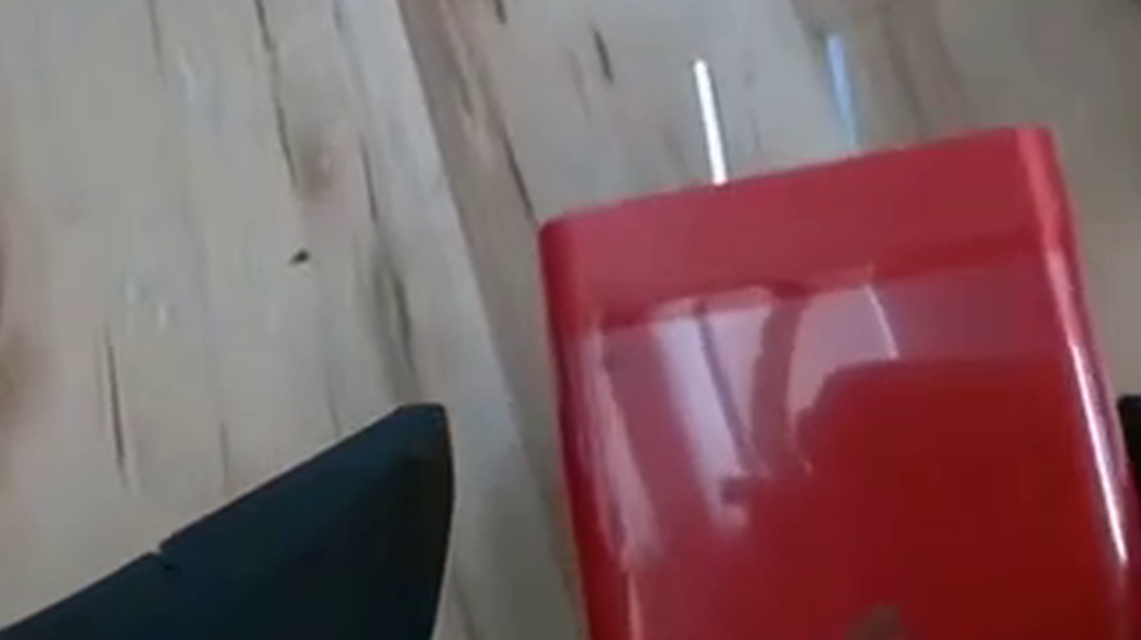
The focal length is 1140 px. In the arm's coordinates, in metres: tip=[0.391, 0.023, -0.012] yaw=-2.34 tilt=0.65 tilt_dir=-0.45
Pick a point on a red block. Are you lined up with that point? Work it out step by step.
Red block: pixel (869, 498)
Going straight down, the gripper lands at: (806, 444)
Error right in the image ≈ 0.008 m
Error up in the image ≈ -0.007 m
Image right, in the arm's axes = (cos(yaw), sin(yaw)) = (cos(-2.34), sin(-2.34)) = (-0.696, -0.718)
Image up, in the arm's axes = (-sin(yaw), cos(yaw)) = (0.718, -0.696)
Move = error right × image right + error up × image up = 0.008 × (-0.696, -0.718) + (-0.007) × (0.718, -0.696) = (-0.011, -0.001) m
Goal = tip + move = (0.391, 0.023) + (-0.011, -0.001) = (0.380, 0.022) m
Distance to move = √((-0.011)² + (-0.001)²) = 0.011 m
Lined up (within 0.02 m)? 0.011 < 0.02, so yes
